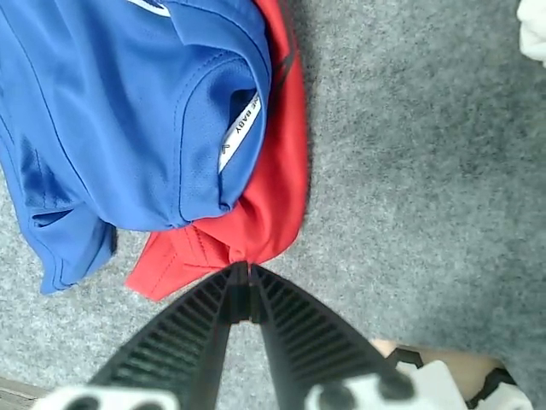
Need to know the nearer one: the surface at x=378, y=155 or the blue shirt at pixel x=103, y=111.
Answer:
Closer: the blue shirt at pixel x=103, y=111
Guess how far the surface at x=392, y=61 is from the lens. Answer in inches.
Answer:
Close to 8.1 inches.
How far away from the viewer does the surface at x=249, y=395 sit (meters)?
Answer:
About 0.250 meters.
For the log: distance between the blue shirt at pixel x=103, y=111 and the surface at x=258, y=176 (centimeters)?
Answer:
Roughly 7.7 centimeters in a straight line.
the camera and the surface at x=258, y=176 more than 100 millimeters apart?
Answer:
Yep
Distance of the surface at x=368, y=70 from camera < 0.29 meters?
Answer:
Yep
